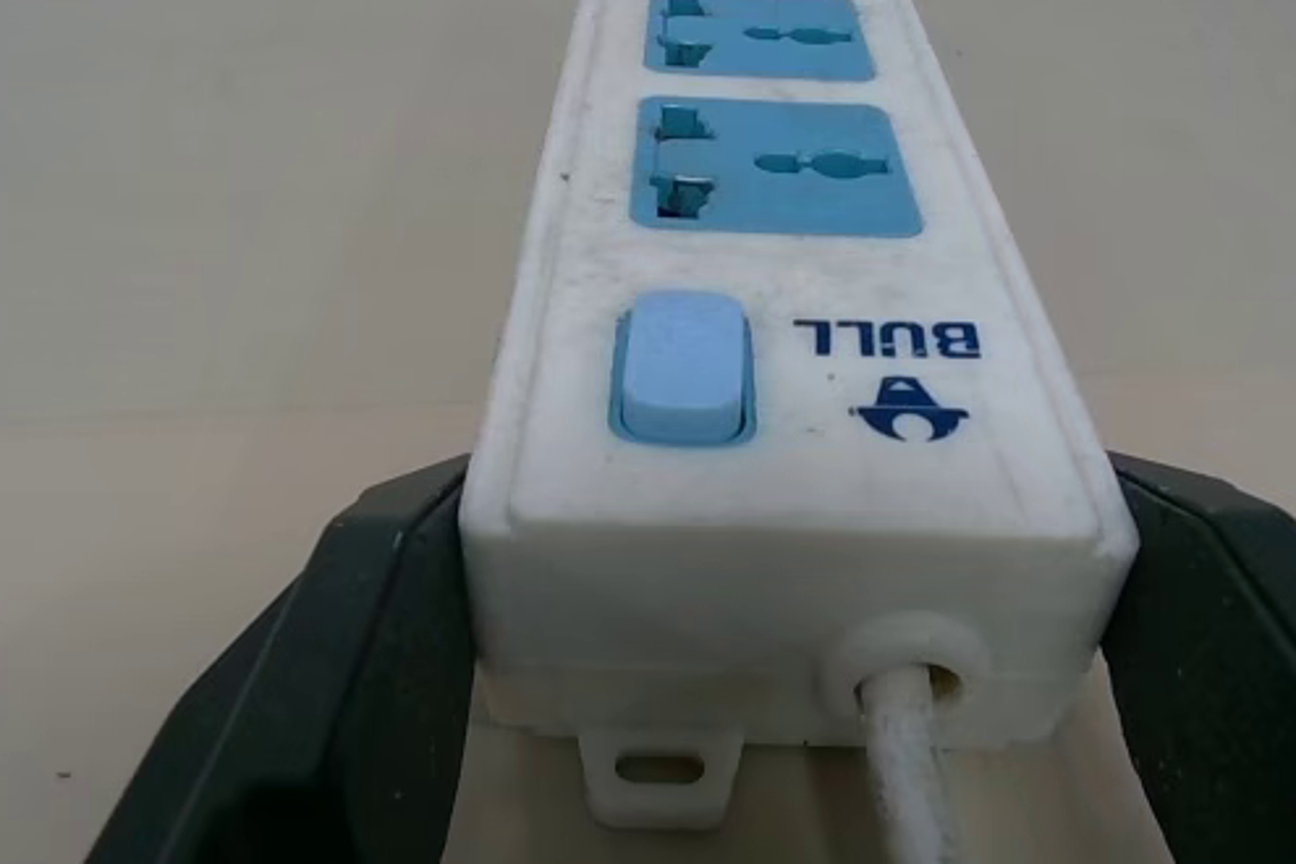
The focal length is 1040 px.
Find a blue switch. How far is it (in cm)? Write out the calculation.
Location: (684, 362)
Opposite edges: (613, 369), (750, 369)
Size in the image = 750 - 613 = 137 px
Physical size ≈ 1.2 cm
Depth = focal length · physical size / size in the image = 1040 · 1.2 / 137 = 9.1 cm
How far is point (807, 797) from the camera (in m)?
0.10
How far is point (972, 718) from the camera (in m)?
0.10
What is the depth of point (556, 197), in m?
0.12
